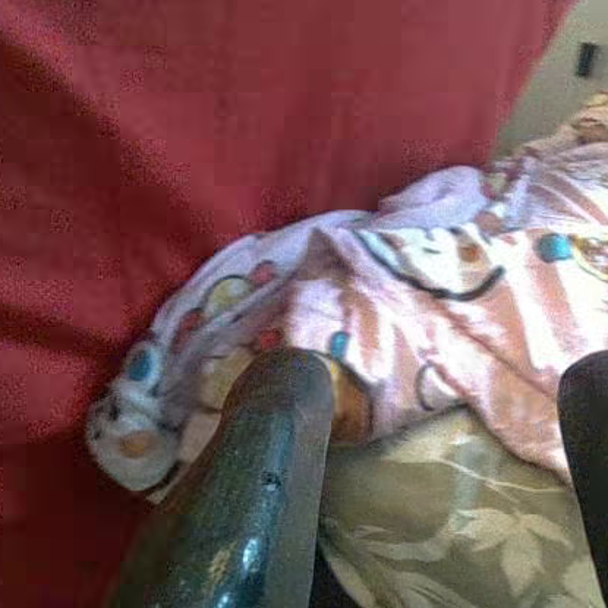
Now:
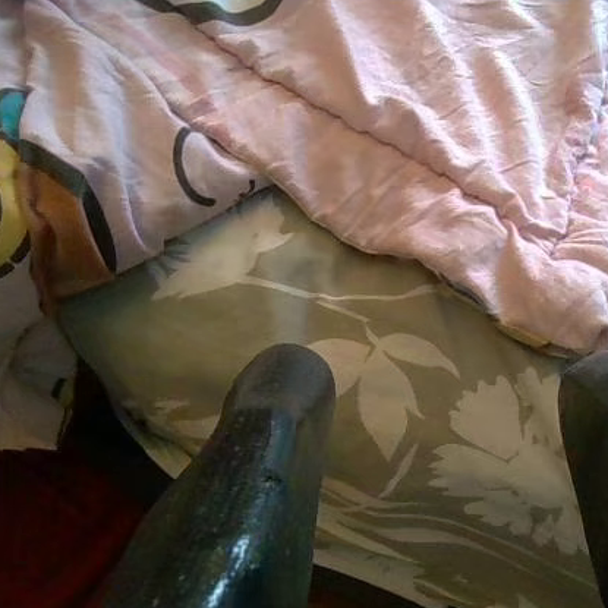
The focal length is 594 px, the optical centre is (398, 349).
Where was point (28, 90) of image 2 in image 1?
[349, 334]
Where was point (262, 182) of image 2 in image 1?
[462, 401]
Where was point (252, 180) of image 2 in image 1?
[457, 400]
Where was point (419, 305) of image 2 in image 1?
[551, 499]
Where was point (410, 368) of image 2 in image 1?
[540, 538]
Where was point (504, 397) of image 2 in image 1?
hidden
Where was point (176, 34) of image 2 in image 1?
[424, 304]
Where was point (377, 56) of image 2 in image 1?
[542, 332]
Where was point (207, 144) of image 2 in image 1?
[435, 375]
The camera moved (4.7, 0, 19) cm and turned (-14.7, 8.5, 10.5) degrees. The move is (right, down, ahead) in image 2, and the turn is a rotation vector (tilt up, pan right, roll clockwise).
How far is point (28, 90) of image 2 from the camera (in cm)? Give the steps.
Match in image 1: (349, 334)
Lens distortion: small
Without the rotation = (349, 334) rotated by (14.7, -8.5, -10.5) degrees = (238, 194)
Parallax in x = 238 - 28 = 210 px
Pixels from centre = 238 - 398 = -160 px
Depth = (focal length * move right - pixels from centre * move ahead) / parallax = (594 * 4.7 - (-160) * 19) / 210 = (2791.8 - (-3040)) / 210 = 5831.8 / 210 = 27.8 cm
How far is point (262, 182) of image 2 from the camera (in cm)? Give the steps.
Match in image 1: (462, 401)
Lens distortion: small
Without the rotation = (462, 401) rotated by (14.7, -8.5, -10.5) degrees = (368, 244)
Parallax in x = 368 - 262 = 106 px
Pixels from centre = 368 - 398 = -30 px
Depth = (focal length * move right - pixels from centre * move ahead) / parallax = (594 * 4.7 - (-30) * 19) / 106 = (2791.8 - (-570)) / 106 = 3361.8 / 106 = 31.7 cm
